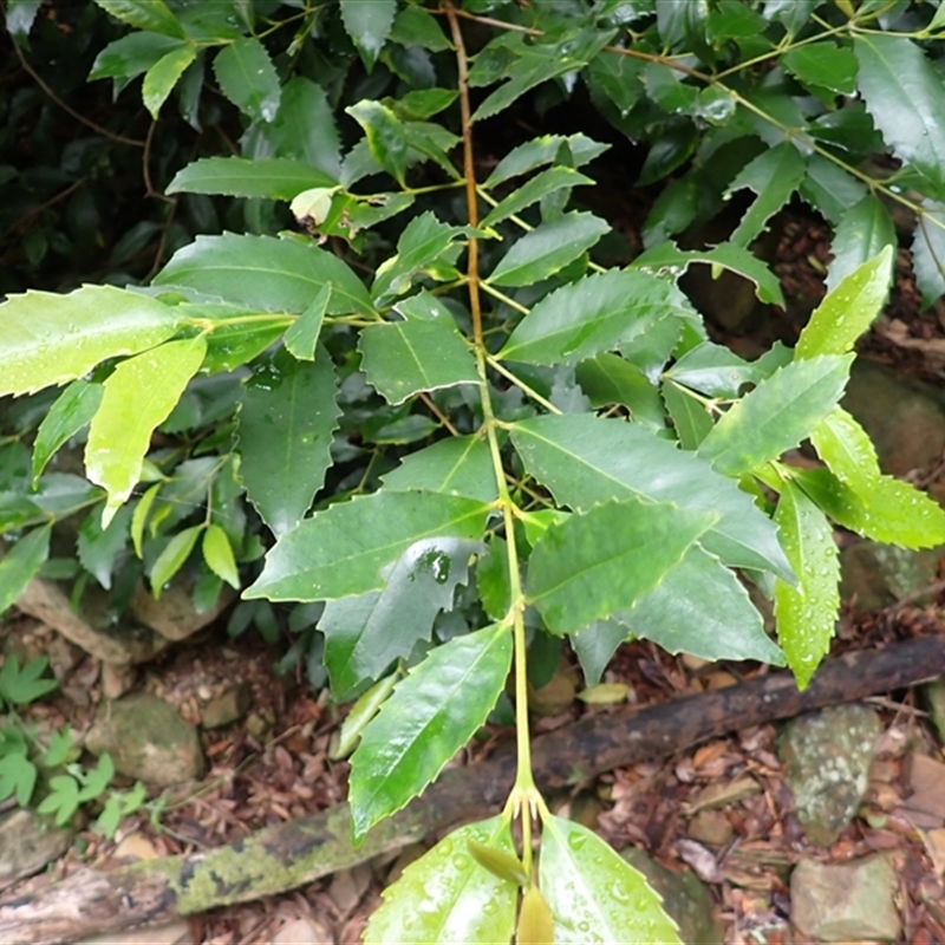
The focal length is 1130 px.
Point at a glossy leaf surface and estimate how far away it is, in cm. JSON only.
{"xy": [646, 477], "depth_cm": 38.8}
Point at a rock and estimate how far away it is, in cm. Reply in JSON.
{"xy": [828, 766], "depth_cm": 103.2}
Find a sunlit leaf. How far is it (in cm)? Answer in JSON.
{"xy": [362, 542], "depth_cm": 37.2}
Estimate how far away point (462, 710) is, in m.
0.354
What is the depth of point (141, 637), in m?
1.087
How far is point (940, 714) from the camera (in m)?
1.061
